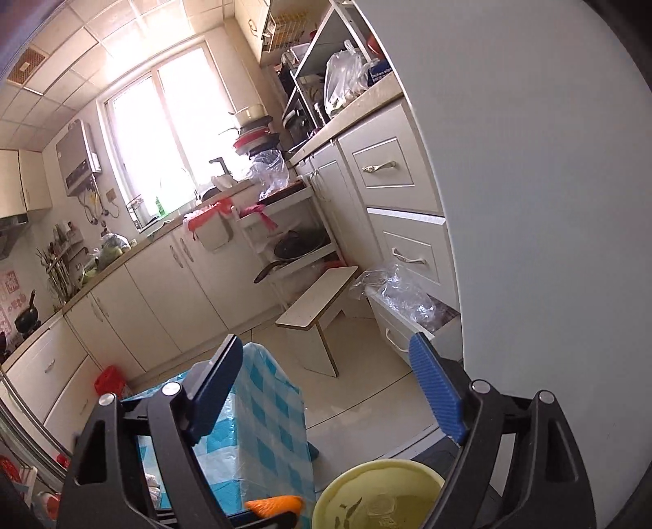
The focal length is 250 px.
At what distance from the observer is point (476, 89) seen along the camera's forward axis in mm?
100

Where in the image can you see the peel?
[273,505]

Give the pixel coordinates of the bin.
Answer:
(351,488)

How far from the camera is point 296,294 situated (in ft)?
3.97

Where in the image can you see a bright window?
[163,134]

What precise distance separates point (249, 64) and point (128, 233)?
1.58 meters

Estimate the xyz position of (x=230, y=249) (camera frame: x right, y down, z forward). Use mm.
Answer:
(-504, -127, 1256)

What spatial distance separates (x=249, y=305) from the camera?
1379 mm

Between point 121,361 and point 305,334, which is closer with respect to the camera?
point 305,334

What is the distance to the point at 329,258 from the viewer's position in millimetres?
1201

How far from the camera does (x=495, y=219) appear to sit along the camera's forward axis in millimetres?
144

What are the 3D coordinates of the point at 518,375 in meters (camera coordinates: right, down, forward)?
(0.187, 0.099, 0.175)

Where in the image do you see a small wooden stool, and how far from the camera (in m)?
[318, 301], 0.896 m

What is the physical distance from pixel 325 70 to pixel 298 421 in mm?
1522

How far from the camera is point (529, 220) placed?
117 millimetres

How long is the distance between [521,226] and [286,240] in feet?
3.73

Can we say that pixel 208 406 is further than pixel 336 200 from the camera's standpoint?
No

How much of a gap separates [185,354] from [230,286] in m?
0.57

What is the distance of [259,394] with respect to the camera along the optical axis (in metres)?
0.47

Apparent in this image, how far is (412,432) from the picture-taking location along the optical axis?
563 mm

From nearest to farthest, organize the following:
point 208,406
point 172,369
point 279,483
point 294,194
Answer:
point 208,406, point 279,483, point 294,194, point 172,369
